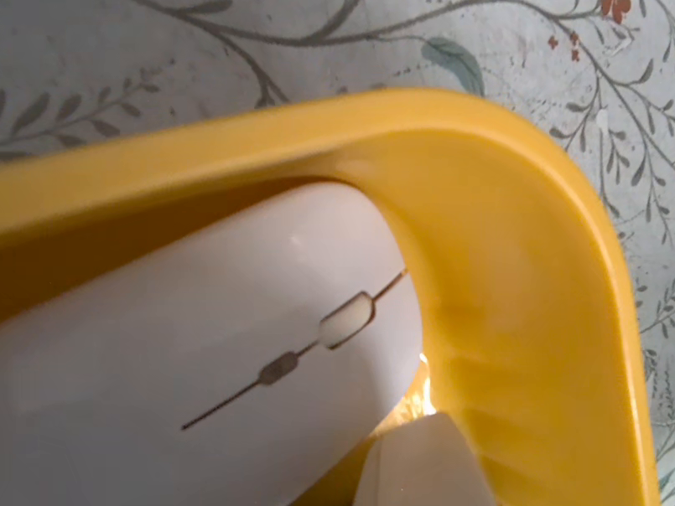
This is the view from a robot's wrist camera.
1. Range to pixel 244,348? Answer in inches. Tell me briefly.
The camera sees pixel 244,348 at a depth of 4.4 in.
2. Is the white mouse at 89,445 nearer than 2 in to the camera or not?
No.
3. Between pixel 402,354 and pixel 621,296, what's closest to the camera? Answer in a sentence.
The nearer to the camera, of pixel 402,354 and pixel 621,296, is pixel 621,296.
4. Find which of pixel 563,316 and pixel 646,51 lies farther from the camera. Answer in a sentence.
Between pixel 563,316 and pixel 646,51, the greater distance from the camera belongs to pixel 646,51.
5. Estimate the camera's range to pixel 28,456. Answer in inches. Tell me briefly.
The z-distance from the camera to pixel 28,456 is 3.9 in.
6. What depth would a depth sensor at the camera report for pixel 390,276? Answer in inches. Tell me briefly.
The picture puts pixel 390,276 at a depth of 5.2 in.
